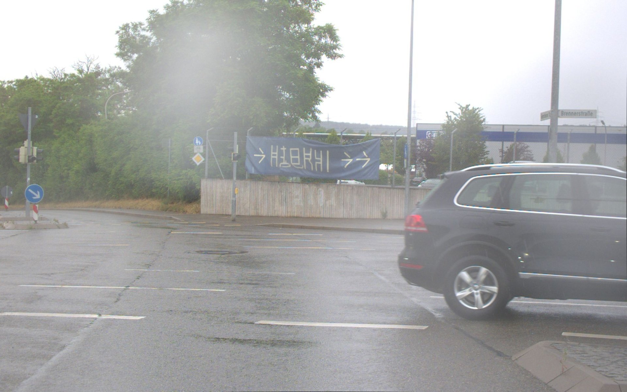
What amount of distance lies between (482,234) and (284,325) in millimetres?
2357

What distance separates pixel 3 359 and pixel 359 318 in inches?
163

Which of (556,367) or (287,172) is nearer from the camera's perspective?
(556,367)

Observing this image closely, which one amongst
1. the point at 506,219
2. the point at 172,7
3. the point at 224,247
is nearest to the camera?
the point at 506,219

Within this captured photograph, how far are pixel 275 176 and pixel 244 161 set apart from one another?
25.8 feet

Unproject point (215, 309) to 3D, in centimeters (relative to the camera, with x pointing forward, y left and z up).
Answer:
(1310, 112, -137)

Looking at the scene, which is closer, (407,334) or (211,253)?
(407,334)

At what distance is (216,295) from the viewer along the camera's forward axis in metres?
14.8

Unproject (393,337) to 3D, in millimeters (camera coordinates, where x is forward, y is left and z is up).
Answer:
(10703, -785, -1384)

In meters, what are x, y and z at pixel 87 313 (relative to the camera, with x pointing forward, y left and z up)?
(12.84, 2.57, -1.39)

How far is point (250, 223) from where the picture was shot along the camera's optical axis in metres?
38.8

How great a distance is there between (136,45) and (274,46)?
13373 mm

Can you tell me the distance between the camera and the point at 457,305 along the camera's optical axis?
39.9ft

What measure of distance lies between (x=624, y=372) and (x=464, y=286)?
4089 millimetres

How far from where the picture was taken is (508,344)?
10425 mm

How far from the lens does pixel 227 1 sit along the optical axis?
174 feet

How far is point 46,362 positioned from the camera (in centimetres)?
925

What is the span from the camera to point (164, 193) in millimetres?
63094

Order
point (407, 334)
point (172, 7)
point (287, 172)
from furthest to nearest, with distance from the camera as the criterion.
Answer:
point (172, 7) → point (287, 172) → point (407, 334)

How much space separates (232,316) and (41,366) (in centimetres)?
346

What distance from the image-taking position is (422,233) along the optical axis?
1231 centimetres

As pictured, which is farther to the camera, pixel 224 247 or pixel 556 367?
pixel 224 247

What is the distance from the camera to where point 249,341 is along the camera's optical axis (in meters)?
10.5
